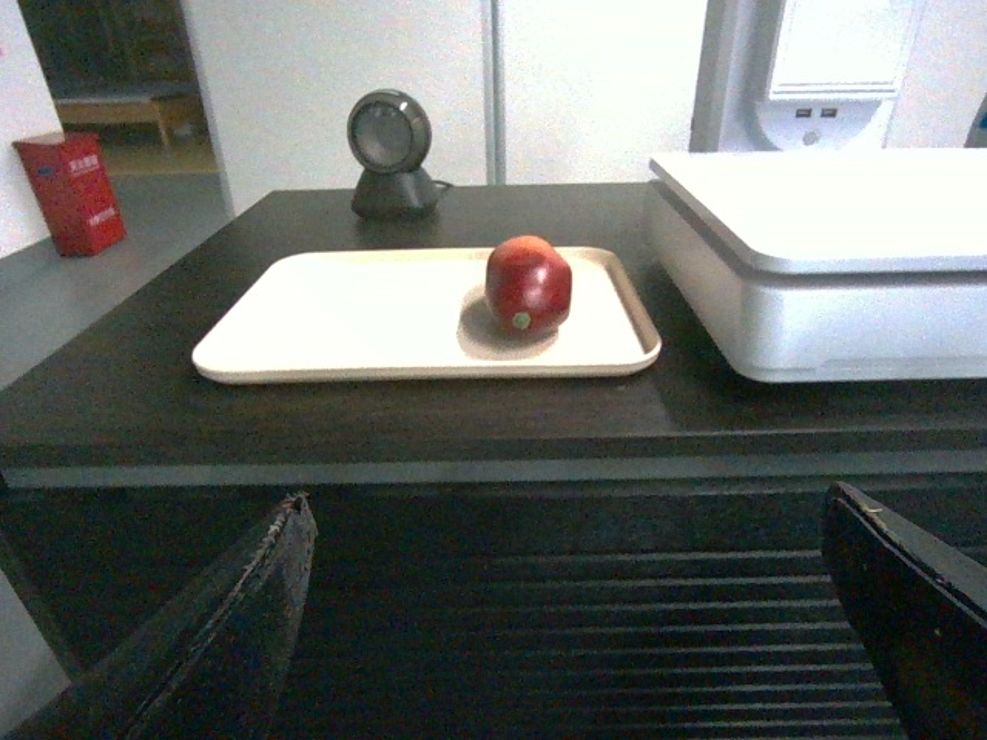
> left or right of the jaws: the tray near column 327, row 315
1. left
2. right
1. left
> Find the depth of the tray near column 327, row 315.
1. 220.3 centimeters
2. 102.1 centimeters
3. 475.6 centimeters
4. 47.3 centimeters
4. 47.3 centimeters
